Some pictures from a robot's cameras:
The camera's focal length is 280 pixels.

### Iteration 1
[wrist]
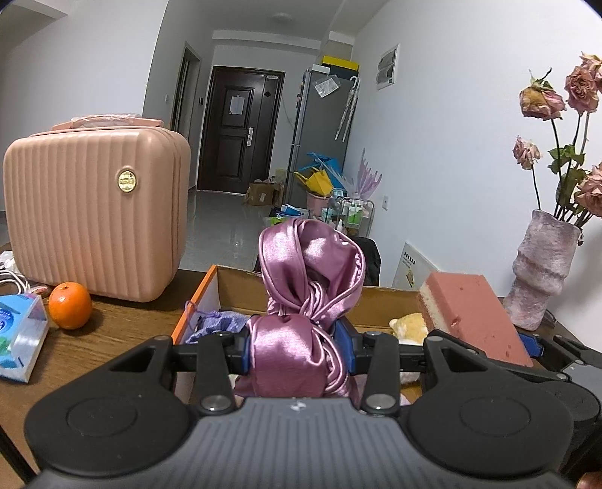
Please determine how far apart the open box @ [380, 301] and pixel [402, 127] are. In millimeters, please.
1548
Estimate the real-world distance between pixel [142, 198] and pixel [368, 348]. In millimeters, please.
289
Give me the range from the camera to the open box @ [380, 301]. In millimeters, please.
382

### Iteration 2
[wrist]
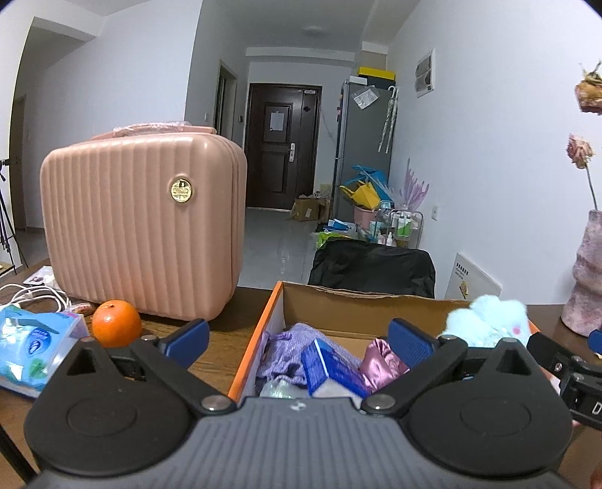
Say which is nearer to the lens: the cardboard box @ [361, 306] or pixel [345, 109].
cardboard box @ [361, 306]
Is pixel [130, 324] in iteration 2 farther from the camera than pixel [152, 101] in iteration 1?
No.
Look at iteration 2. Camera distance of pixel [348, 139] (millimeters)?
2626
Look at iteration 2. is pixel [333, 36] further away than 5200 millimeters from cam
No.
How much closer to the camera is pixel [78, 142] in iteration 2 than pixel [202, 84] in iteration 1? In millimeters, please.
1322
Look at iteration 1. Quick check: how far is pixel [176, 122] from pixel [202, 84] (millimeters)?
1000
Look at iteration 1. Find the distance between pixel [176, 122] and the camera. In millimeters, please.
3030
